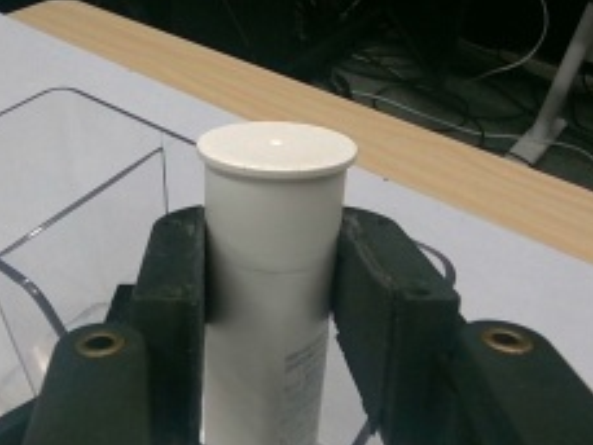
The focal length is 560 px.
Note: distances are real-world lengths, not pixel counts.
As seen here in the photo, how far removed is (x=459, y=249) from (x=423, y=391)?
211 millimetres

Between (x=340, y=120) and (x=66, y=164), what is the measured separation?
25.2 centimetres

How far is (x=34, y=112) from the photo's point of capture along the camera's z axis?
0.529ft

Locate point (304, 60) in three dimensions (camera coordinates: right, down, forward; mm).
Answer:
(18, -458, 1607)

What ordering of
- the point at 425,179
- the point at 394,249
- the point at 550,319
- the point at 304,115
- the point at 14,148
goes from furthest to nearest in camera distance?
the point at 304,115, the point at 425,179, the point at 550,319, the point at 14,148, the point at 394,249

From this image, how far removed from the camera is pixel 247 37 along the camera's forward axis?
1.481 meters

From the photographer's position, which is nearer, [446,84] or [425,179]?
[425,179]

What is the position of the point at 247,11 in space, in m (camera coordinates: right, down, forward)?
(-0.128, -0.541, 1.437)

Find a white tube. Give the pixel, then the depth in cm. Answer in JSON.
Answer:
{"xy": [270, 288], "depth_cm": 9.0}

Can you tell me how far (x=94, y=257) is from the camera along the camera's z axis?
0.161 meters

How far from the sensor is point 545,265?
279 millimetres

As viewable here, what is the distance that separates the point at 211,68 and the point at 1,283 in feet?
1.164

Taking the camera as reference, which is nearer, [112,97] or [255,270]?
[255,270]

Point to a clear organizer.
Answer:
[24,190]

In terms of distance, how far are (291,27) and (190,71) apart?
3.702 ft

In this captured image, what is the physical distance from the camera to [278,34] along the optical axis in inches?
57.89

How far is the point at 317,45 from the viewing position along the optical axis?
5.448 feet

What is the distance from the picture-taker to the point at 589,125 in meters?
1.690

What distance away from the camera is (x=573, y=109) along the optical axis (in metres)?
1.749
